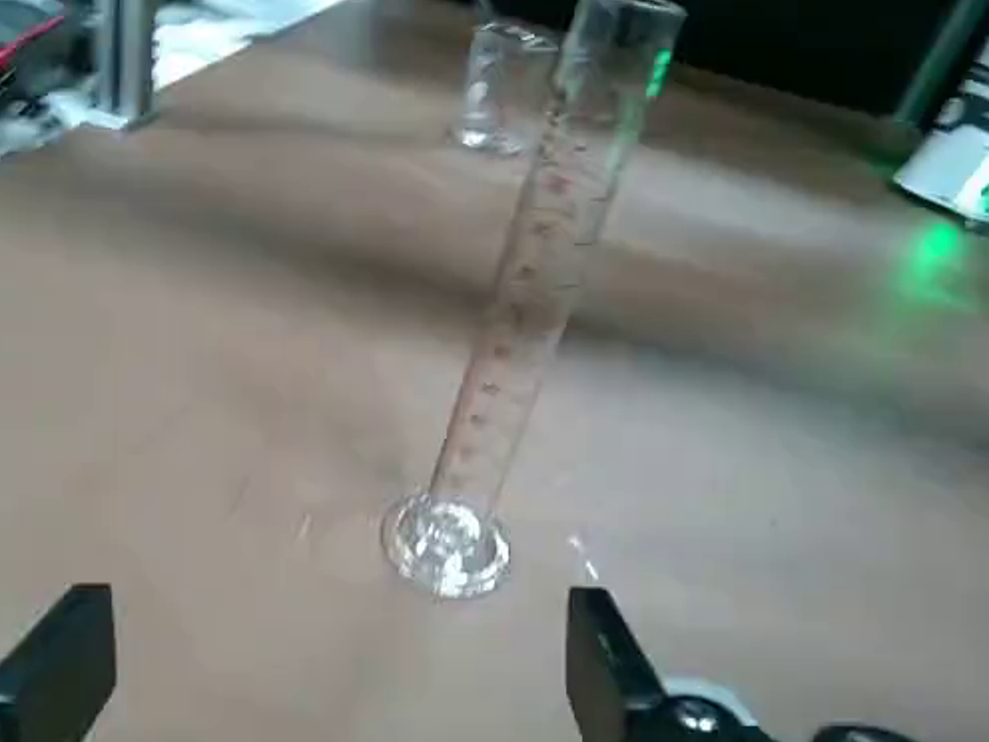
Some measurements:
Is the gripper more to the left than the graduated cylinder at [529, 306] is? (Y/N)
Y.
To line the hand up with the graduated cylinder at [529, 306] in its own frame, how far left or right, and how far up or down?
2.2 inches to the right, 1.9 inches up.
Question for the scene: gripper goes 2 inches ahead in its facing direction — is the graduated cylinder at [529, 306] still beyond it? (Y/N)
Y.
